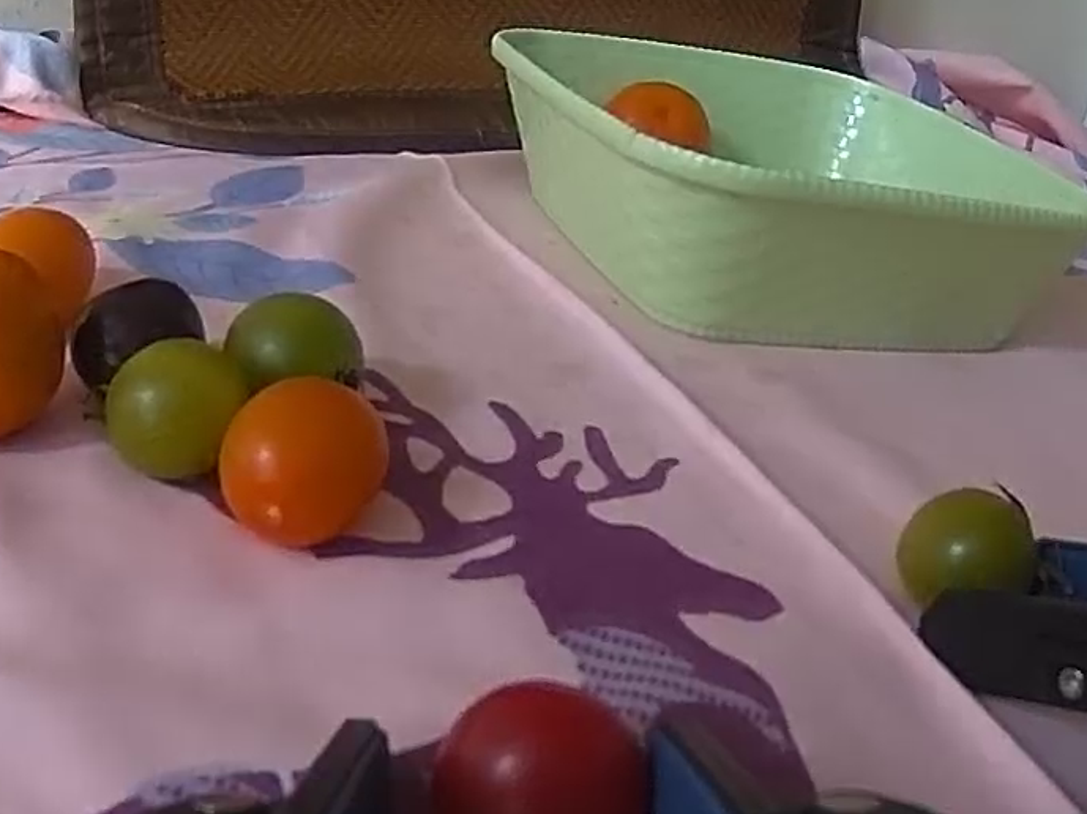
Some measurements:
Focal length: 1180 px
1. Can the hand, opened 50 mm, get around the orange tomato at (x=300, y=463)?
yes
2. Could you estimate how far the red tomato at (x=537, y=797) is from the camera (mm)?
about 142 mm
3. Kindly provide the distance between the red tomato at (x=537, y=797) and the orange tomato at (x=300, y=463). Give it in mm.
about 86 mm
